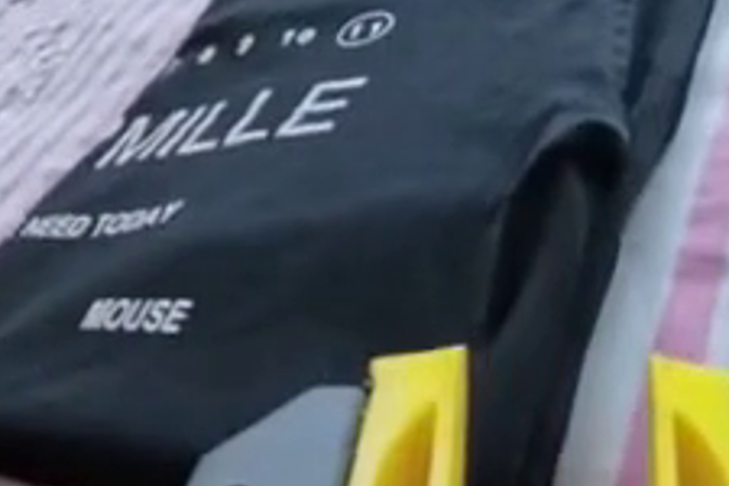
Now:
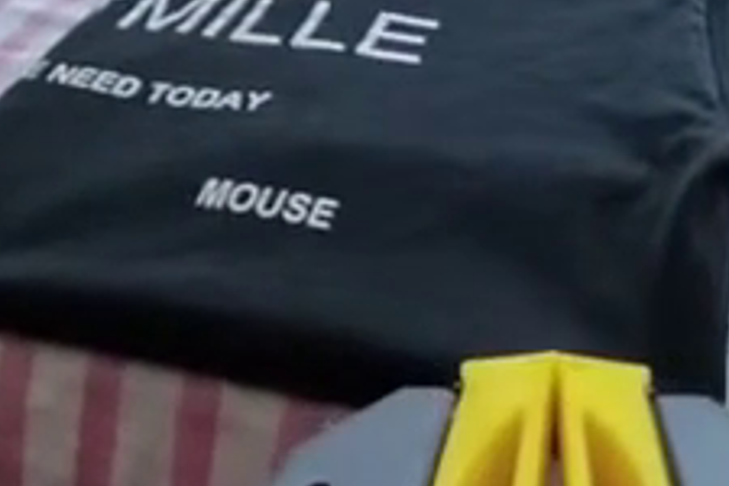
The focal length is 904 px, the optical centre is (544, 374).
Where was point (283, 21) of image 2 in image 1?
[226, 121]
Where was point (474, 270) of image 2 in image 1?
[305, 343]
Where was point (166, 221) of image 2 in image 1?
[53, 350]
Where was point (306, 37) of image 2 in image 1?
[238, 132]
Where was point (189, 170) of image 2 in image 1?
[83, 296]
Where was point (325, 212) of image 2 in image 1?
[179, 314]
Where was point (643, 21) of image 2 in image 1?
[572, 9]
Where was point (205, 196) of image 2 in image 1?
[89, 319]
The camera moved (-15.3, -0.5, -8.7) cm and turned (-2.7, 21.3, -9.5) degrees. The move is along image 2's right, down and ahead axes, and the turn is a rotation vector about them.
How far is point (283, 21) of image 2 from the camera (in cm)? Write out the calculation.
Same point in image 1: (226, 121)
Lens distortion: too large to triangulate
Depth ≈ 43.7 cm
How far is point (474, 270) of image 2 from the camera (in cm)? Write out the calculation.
Same point in image 1: (305, 343)
Lens distortion: small
Corrected for the turn = (305, 343) rotated by (2.7, -21.3, 9.5) degrees = (-101, 211)
Parallax in x = -101 - 474 = -575 px
Pixels from centre = -101 - 544 = -645 px
Depth = (focal length * move right - pixels from centre * move ahead) / parallax = (904 * (-15.3) - (-645) * (-8.7)) / (-575) = (-13831.2 - 5611.5) / (-575) = -19442.7 / (-575) = 33.8 cm
